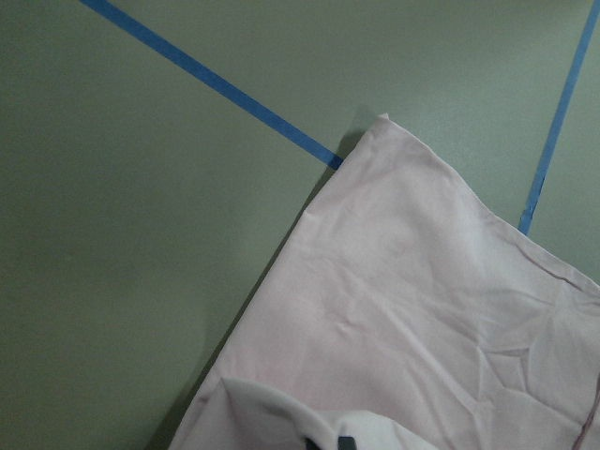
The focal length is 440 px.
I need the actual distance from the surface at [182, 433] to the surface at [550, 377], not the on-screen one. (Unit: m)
0.260 m
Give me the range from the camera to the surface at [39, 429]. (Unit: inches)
8.6 in
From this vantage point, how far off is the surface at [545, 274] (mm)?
334 mm
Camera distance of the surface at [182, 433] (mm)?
235 mm
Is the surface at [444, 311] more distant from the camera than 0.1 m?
yes
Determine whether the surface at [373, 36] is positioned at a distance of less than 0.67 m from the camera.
yes
